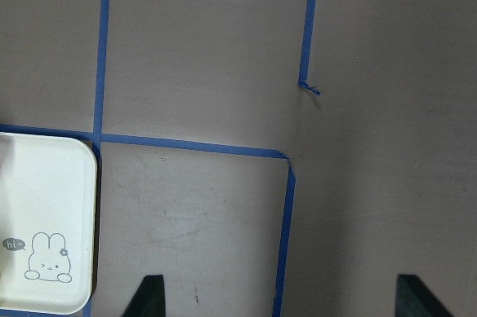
depth of the small rabbit drawing
Roughly is fine. Answer: Roughly 476 millimeters.
Looking at the gripper, is the small rabbit drawing off to its left or its right? Answer: Pretty sure it's left.
